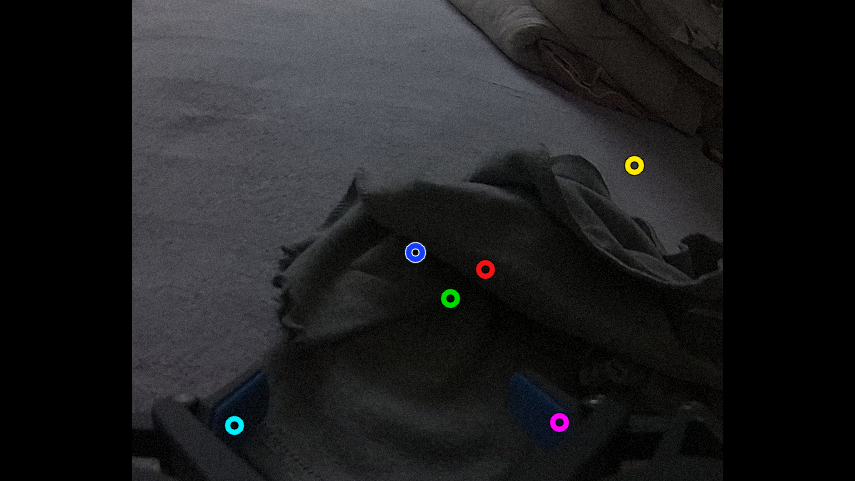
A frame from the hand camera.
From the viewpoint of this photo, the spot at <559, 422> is 10.8cm away.
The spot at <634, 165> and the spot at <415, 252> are 40.9cm apart.
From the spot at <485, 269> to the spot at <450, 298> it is 2.7cm.
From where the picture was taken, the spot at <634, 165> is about 50.4cm away.
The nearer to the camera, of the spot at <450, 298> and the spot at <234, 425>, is the spot at <234, 425>.
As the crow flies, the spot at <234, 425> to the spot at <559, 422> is 8.9cm.
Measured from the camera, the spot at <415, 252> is 21.4cm away.
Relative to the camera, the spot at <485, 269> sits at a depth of 20.1cm.
